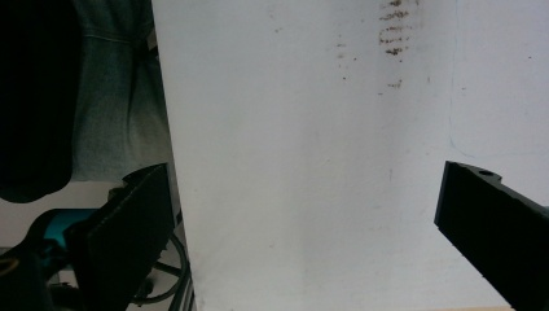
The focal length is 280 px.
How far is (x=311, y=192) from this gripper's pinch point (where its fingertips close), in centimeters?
20.6

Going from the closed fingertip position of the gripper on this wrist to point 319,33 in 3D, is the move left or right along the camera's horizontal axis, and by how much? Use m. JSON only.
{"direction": "right", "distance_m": 0.036}

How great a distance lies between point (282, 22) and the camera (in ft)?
0.904

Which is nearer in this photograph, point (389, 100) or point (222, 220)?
point (389, 100)

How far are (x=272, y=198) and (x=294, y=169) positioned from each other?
1.65 inches

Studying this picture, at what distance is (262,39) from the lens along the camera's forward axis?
0.914 feet

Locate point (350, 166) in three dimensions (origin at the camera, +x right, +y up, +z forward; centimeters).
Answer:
(8.3, -1.2, 30.6)

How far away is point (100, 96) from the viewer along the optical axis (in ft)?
1.261

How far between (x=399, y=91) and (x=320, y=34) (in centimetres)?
10.0

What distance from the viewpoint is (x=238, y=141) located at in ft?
0.985

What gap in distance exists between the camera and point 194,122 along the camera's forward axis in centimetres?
29.6

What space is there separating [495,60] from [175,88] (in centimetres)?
32.7

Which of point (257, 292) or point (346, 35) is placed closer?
point (346, 35)

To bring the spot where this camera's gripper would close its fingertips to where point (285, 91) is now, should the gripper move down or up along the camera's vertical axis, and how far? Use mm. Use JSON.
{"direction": "up", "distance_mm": 72}

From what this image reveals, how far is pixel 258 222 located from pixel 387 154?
6.34 inches

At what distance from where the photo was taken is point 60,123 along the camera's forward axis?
1.173 ft

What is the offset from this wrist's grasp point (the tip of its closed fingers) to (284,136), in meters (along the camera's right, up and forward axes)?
(0.002, 0.026, 0.187)

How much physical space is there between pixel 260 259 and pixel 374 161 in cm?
17.3

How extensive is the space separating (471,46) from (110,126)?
0.447 meters

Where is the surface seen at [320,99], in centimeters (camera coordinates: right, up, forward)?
(4.8, 5.8, 29.1)

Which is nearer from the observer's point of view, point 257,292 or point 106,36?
point 257,292

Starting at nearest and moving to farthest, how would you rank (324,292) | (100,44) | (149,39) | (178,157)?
(178,157), (324,292), (100,44), (149,39)

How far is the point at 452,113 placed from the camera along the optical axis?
0.967 feet

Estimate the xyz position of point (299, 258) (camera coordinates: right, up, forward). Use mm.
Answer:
(30, -122, 331)

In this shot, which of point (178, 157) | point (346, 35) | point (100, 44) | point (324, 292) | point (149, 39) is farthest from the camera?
point (149, 39)

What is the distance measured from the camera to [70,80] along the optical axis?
1.164ft

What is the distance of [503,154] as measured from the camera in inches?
11.99
